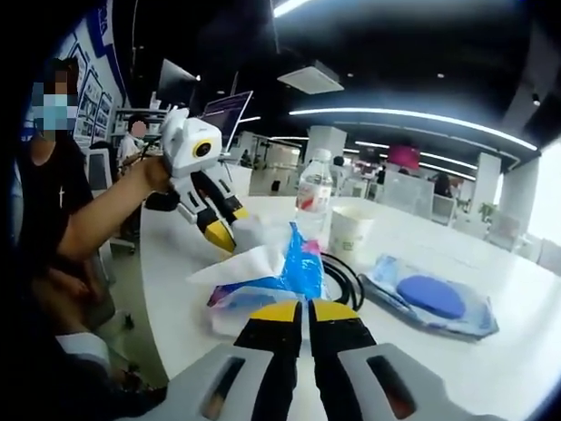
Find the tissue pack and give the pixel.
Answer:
(266,282)

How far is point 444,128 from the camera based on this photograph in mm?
2906

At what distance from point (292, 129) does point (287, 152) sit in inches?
30.88

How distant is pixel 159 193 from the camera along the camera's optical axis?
0.435m

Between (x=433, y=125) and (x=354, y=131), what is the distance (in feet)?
7.463

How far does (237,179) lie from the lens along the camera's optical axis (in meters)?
2.098

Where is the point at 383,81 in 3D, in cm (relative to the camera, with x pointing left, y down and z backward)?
(-168.7, -226.6, -241.1)

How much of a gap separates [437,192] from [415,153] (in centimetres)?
104.7

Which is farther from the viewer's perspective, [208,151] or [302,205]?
[302,205]

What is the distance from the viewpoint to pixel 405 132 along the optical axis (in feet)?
12.906

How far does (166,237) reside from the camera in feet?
0.973

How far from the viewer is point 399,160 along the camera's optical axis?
2.867 m

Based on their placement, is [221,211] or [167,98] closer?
[221,211]

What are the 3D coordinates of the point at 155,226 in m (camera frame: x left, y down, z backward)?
(0.253, 0.030, -0.328)

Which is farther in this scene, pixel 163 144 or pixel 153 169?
pixel 153 169

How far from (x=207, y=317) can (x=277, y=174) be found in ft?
15.818

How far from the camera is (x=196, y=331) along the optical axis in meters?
0.138

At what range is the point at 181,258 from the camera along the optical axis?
249 mm
